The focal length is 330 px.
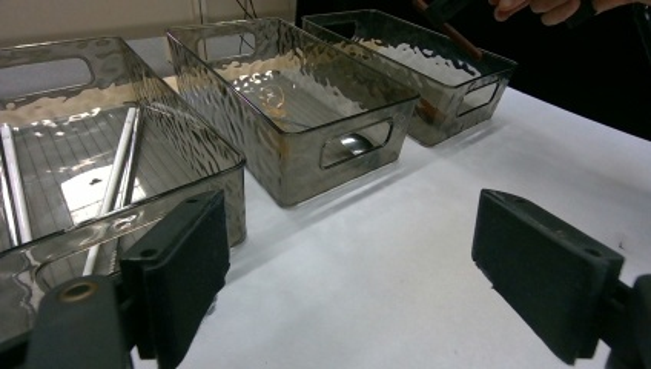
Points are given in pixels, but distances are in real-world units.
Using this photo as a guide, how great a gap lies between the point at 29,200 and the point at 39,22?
3.662 feet

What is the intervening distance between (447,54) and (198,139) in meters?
0.39

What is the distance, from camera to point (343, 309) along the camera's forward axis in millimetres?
224

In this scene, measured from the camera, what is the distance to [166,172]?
305 millimetres

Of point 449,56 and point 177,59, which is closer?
point 177,59

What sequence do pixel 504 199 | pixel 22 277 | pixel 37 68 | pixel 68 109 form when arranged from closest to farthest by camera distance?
pixel 504 199 → pixel 22 277 → pixel 37 68 → pixel 68 109

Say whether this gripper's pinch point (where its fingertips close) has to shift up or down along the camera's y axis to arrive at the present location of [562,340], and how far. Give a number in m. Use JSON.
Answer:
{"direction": "down", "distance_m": 0.025}

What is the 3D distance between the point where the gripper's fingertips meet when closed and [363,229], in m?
0.17

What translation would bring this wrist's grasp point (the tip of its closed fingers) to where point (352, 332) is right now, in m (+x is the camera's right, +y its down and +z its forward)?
(0.008, 0.087, 0.099)

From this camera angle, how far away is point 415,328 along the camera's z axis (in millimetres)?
218

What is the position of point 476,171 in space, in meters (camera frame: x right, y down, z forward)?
(0.165, -0.015, 0.363)

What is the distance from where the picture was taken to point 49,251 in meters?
0.16

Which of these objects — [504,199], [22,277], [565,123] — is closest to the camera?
[504,199]

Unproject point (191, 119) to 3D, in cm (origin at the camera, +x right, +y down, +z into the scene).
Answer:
(-10.5, -5.2, 26.1)

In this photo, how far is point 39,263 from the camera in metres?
0.16

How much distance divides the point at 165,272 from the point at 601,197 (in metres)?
0.43

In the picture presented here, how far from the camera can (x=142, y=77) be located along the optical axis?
327 mm

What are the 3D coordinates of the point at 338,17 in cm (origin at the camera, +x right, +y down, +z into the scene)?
(2.1, -26.6, 52.9)

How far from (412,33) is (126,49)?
397 mm

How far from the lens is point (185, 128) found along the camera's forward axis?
11.04 inches

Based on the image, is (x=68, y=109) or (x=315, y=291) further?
(x=68, y=109)

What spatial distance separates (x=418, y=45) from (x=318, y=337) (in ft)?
1.52

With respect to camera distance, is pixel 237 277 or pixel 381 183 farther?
pixel 381 183

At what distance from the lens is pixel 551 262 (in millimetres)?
71

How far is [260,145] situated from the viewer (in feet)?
0.91

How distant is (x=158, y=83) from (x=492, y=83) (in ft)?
1.19

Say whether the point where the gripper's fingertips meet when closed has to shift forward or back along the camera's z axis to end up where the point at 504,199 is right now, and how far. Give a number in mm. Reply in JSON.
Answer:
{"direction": "back", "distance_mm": 26}
